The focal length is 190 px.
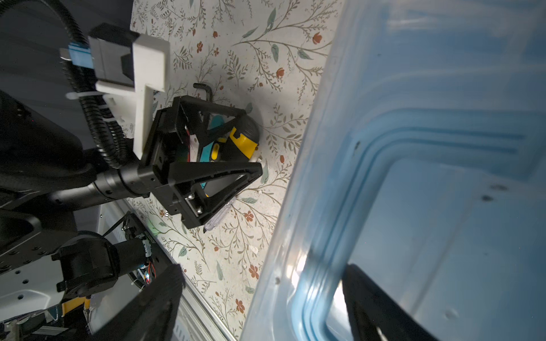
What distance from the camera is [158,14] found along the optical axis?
0.395 metres

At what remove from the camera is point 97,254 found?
0.342m

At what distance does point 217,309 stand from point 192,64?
1.298ft

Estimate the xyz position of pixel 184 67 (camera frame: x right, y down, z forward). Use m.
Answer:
(-0.144, -0.170, 0.352)

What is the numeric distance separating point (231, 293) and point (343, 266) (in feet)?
0.652

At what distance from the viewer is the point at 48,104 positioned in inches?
17.40

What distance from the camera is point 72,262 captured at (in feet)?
1.026

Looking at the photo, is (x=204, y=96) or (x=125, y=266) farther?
(x=125, y=266)

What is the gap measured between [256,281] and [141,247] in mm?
290

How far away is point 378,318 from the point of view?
67 mm

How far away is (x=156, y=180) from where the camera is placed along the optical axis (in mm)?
163

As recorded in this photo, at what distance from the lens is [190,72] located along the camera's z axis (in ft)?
1.127

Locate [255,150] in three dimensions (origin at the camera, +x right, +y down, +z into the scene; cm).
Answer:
(-1.1, -2.1, 26.8)

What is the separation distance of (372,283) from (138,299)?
9.0 centimetres

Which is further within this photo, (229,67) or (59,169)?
(229,67)

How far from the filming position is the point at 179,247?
14.77 inches
